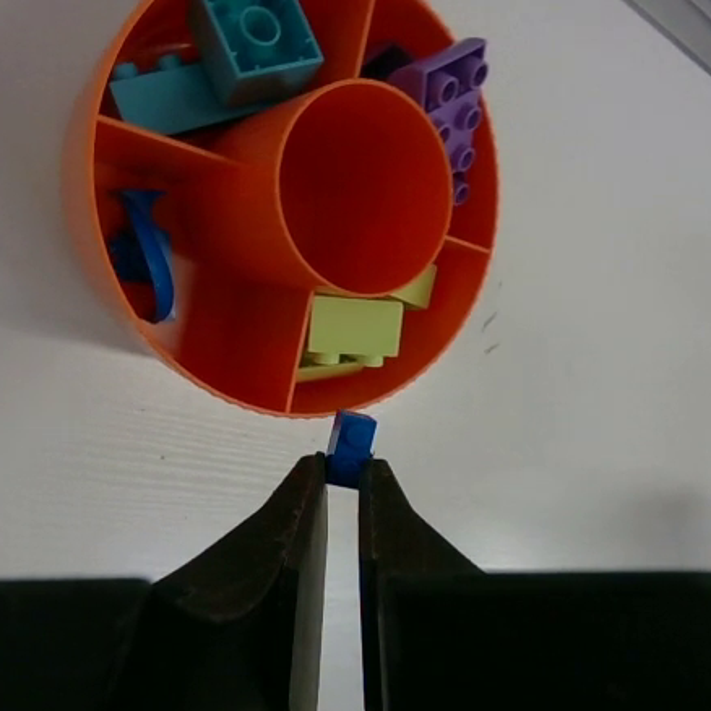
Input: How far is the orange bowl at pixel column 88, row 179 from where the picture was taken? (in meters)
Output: 0.166m
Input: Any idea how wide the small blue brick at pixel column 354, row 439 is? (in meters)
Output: 0.010m
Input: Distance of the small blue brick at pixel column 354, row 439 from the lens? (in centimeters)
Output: 13.9cm
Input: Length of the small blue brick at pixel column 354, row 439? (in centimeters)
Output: 1.6cm
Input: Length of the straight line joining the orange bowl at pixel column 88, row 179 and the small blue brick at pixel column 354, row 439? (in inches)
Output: 4.0in
